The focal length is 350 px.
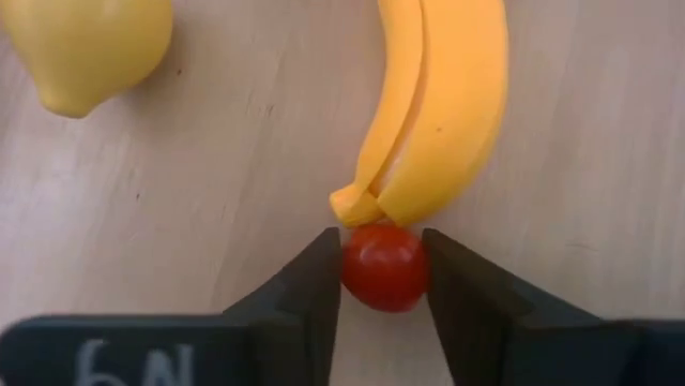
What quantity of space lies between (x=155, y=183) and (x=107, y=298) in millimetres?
43

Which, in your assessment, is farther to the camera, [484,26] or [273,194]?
[273,194]

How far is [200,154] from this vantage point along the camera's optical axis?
123 mm

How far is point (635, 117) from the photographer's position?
11.0 cm

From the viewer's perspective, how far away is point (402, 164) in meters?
0.091

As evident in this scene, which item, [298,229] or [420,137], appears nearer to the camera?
[420,137]

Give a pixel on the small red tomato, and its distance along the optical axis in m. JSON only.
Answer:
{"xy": [382, 266], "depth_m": 0.094}

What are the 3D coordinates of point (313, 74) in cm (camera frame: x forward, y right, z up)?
(12.1, -1.0, 4.1)

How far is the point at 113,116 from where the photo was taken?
0.415 ft

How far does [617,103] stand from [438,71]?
0.224 ft

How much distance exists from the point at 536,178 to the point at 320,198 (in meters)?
0.071

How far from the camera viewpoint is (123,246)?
0.122m

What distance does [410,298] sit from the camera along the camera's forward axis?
0.095 m

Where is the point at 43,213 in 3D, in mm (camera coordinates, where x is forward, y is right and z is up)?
(126, -109, -8)

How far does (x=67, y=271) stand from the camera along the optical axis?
12.3 cm

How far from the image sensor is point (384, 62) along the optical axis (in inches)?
4.68

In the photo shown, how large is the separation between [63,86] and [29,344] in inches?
3.80
